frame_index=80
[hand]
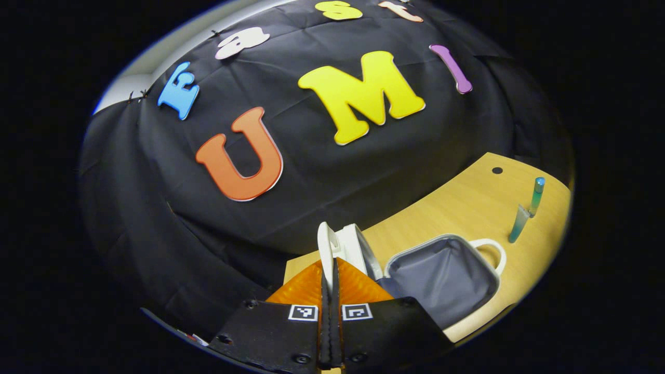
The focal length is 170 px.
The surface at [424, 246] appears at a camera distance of 0.329 m.
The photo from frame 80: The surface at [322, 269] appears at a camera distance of 0.114 m.
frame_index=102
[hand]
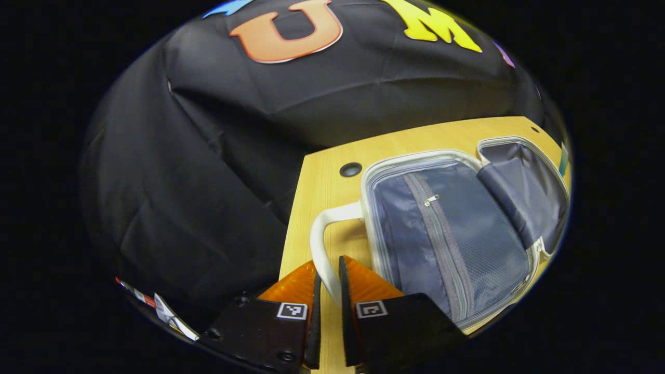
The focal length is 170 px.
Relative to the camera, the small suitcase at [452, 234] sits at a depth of 0.139 m.
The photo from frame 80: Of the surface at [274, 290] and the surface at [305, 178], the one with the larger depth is the surface at [274, 290].
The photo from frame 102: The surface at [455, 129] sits 0.362 m from the camera.
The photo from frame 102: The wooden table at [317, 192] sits 0.332 m from the camera.
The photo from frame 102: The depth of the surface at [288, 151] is 0.462 m.
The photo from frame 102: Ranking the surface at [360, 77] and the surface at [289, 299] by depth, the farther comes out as the surface at [360, 77].
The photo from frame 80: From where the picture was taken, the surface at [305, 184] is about 0.494 m away.
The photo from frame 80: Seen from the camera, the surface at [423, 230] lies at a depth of 0.444 m.
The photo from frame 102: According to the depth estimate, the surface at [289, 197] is 0.586 m from the camera.
